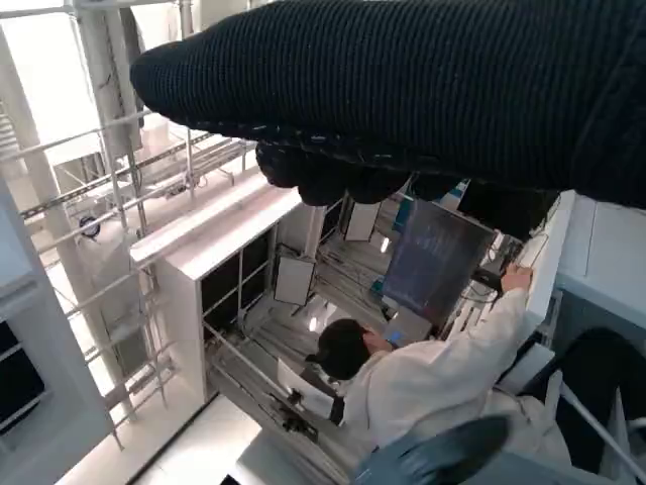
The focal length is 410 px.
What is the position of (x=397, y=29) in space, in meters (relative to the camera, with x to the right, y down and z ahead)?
(0.011, -0.031, 0.060)

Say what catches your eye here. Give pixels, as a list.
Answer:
- person (405, 380)

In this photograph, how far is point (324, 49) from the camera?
0.208 ft

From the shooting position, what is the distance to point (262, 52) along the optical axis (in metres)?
0.068

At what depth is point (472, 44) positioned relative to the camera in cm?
5.7

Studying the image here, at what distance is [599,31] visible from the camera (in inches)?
1.93

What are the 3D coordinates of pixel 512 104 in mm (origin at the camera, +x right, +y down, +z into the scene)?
(26, -19, 56)

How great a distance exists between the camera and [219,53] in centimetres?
7.2

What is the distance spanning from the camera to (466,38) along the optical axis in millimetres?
57

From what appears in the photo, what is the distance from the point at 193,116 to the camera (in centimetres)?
8.0

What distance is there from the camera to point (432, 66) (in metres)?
0.059

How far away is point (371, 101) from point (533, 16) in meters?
0.024

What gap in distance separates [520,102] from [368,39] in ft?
0.079
